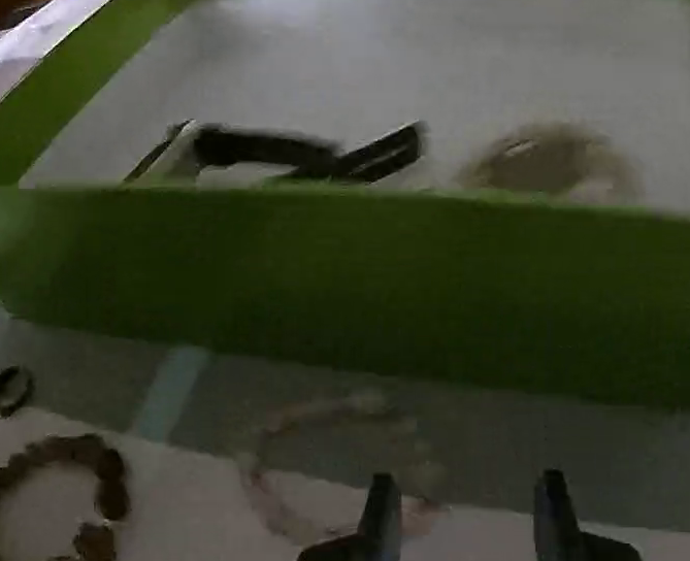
Input: At what distance from the camera does the spot at pixel (481, 443) appear, in inches? Round it. Say it as you would aloud.
Output: Seven inches.
Input: How far from the camera would you say the spot at pixel (469, 309) is, in inches? Round it. Say it as you would aloud.
Output: Six inches.
Input: distance from camera to the spot at pixel (520, 138), in inches? Round it. Say it as you would aloud.
Output: Eight inches.
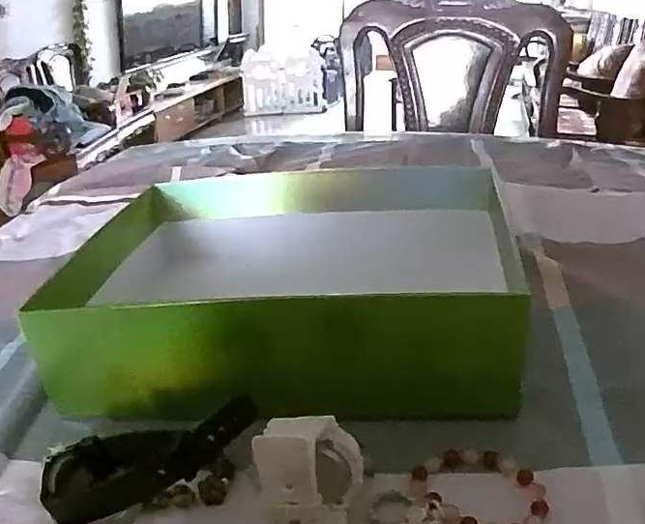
Input: At what distance from the camera does the spot at pixel (133, 423) appear, in inches? Round it. Say it as you would aloud.
Output: Thirteen inches.
Input: How far from the camera would you say the spot at pixel (489, 212) is, in inches? Round it. Say it as you would aloud.
Output: Seventeen inches.
Input: distance from camera to the spot at pixel (537, 218), in inches? Round it. Say it as you would aloud.
Output: Twenty inches.
